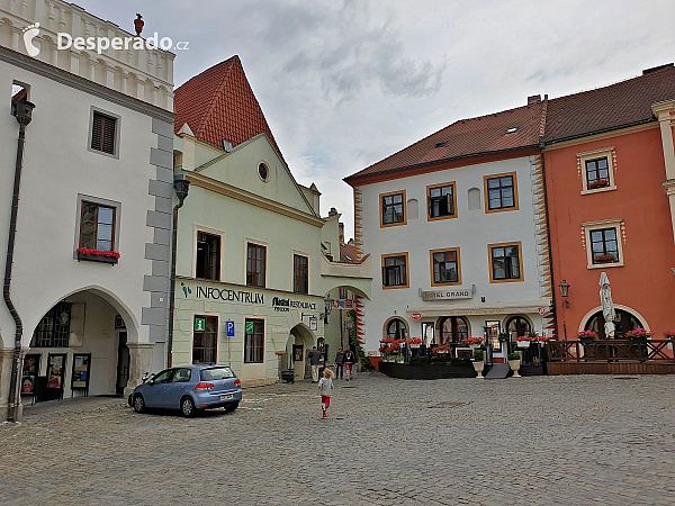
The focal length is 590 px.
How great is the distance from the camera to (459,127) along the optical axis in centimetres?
3581

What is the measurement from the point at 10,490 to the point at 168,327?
41.1 ft

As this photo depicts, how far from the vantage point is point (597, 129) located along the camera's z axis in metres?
28.2

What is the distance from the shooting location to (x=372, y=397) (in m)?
19.4

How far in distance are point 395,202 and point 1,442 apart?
79.9 ft

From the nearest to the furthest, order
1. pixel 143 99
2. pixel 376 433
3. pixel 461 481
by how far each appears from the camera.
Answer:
pixel 461 481, pixel 376 433, pixel 143 99

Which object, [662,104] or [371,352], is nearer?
[662,104]

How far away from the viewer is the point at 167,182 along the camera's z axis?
69.7 ft

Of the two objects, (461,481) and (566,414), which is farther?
(566,414)

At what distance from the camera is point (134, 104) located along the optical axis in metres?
20.4

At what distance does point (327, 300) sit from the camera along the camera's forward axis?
29969 mm

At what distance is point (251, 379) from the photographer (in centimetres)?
2459

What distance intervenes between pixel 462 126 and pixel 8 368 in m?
27.8

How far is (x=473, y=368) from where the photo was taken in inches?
990

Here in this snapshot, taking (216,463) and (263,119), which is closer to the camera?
(216,463)

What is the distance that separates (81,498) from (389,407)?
9.95 meters

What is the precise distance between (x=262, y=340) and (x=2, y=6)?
15.2m

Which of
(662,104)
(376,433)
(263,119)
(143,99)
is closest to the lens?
(376,433)

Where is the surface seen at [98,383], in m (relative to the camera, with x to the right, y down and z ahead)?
(-8.42, 4.62, 20.95)

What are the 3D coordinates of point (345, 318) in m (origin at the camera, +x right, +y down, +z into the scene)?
(0.61, 4.73, 42.75)

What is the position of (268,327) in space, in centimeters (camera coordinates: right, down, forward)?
(-301, 325, 2586)

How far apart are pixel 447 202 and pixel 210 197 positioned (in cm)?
1360

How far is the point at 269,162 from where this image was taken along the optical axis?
27.2 m
